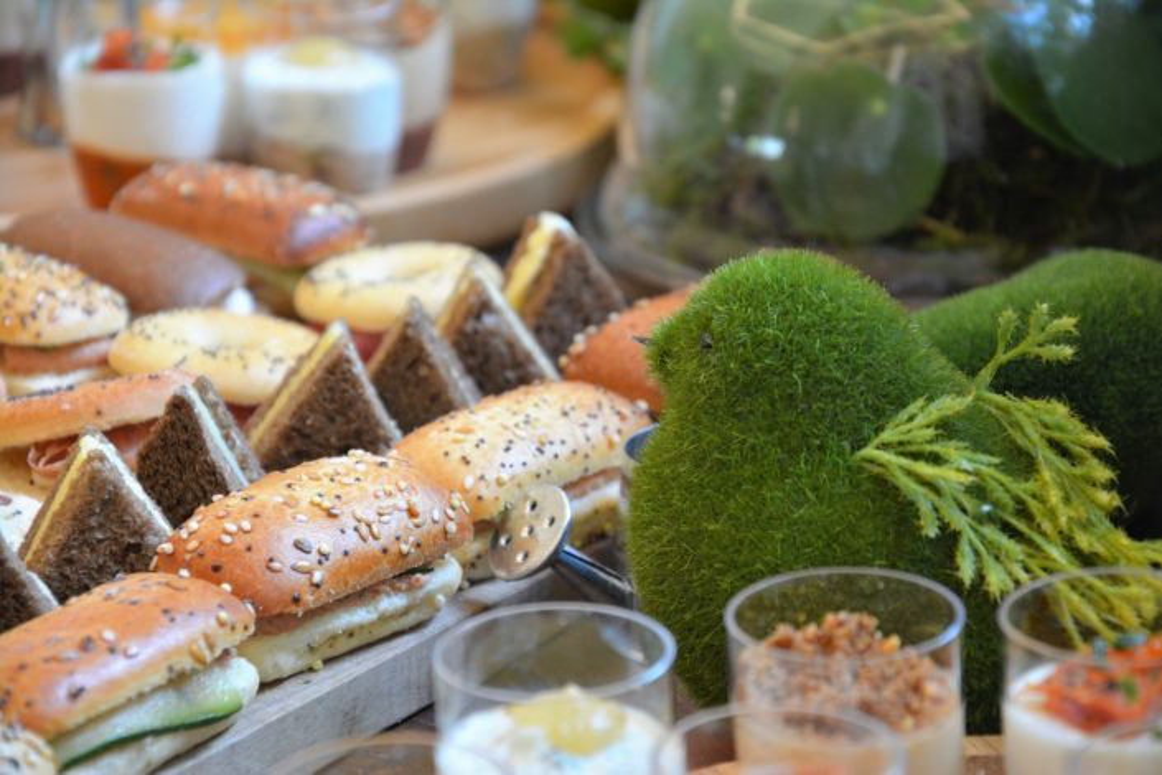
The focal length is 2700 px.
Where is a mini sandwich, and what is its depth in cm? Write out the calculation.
Location: (328, 554)
Endpoints: (157, 568), (470, 531)
Span in the image = sqrt((470 - 157)^2 + (568 - 531)^2) = 315 px
Actual span: about 8.5 cm
Distance from the camera = focal length * actual span / span in the image = 2700 * 8.5 / 315 = 72.9 cm
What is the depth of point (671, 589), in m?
0.686
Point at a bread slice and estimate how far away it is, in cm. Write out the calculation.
Location: (93, 523)
Endpoints: (58, 599), (121, 459)
Span in the image = sqrt((121 - 58)^2 + (599 - 459)^2) = 154 px
Actual span: about 4.2 cm
Distance from the camera = focal length * actual span / span in the image = 2700 * 4.2 / 154 = 73.6 cm
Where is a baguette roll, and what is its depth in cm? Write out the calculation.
Location: (244, 211)
Endpoints: (122, 188), (366, 234)
Span in the image = sqrt((366 - 122)^2 + (234 - 188)^2) = 248 px
Actual span: about 9.3 cm
Distance from the camera = focal length * actual span / span in the image = 2700 * 9.3 / 248 = 101.3 cm
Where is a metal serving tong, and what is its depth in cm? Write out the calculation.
Location: (551, 543)
Endpoints: (500, 525), (632, 584)
Span in the image = sqrt((632 - 500)^2 + (584 - 525)^2) = 145 px
Actual span: about 4.1 cm
Distance from the camera = focal length * actual span / span in the image = 2700 * 4.1 / 145 = 76.3 cm
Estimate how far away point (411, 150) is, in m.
1.247
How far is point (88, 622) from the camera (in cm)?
66.5
